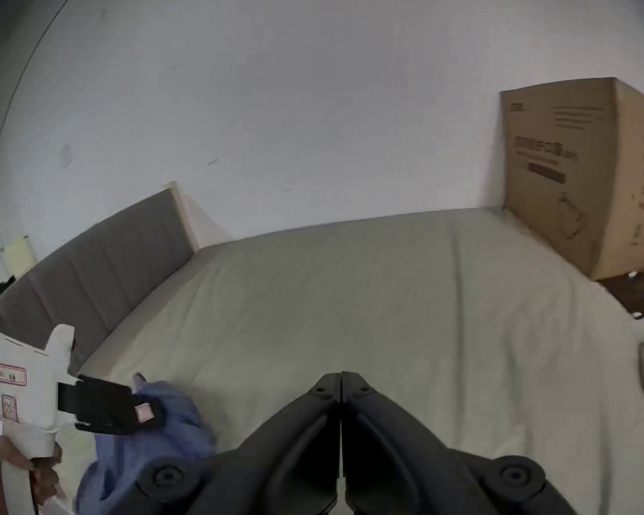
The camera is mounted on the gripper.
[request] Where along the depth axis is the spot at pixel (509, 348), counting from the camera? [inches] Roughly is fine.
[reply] 12 in
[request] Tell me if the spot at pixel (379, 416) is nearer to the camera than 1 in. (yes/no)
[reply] no
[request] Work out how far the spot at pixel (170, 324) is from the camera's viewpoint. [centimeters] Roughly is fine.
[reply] 61 cm
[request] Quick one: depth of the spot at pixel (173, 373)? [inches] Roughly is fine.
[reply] 17 in
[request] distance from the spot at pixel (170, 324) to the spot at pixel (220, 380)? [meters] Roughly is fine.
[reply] 0.33 m
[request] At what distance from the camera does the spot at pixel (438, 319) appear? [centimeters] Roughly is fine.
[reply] 42 cm
